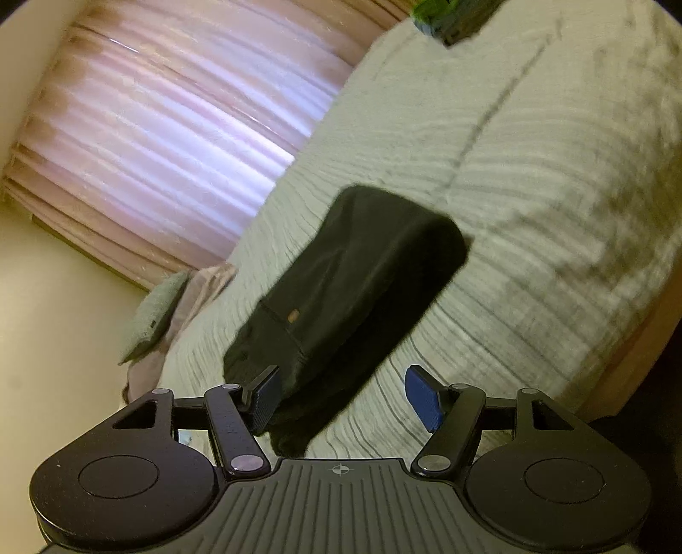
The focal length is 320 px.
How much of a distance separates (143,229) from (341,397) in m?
2.165

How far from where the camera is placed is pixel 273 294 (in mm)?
402

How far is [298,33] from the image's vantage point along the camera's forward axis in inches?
60.03

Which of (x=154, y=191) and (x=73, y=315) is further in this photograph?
(x=154, y=191)

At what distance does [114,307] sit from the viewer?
1665 millimetres

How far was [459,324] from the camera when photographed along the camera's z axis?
213 mm

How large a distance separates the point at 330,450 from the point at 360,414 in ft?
0.164

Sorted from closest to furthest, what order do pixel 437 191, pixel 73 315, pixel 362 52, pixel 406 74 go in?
1. pixel 437 191
2. pixel 406 74
3. pixel 73 315
4. pixel 362 52

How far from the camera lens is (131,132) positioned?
5.092ft

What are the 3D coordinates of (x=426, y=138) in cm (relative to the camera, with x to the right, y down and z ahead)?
(12.3, -23.4, 41.9)

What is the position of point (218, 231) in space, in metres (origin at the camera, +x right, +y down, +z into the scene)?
(-0.842, -0.442, 2.006)

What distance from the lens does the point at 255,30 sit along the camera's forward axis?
4.770 ft

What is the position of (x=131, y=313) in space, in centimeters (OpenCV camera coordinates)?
(-137.4, 10.7, 173.2)

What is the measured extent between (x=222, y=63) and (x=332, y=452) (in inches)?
86.15

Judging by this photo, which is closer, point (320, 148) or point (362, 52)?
point (320, 148)

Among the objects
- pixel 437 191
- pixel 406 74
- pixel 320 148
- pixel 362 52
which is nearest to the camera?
pixel 437 191

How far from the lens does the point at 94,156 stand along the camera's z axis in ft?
4.995

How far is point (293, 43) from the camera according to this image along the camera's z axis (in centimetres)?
155.2

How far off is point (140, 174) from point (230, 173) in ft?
2.113

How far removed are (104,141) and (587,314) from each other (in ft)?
8.078

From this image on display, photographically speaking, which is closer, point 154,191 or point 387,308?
point 387,308

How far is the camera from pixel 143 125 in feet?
5.112

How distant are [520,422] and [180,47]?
2373 millimetres
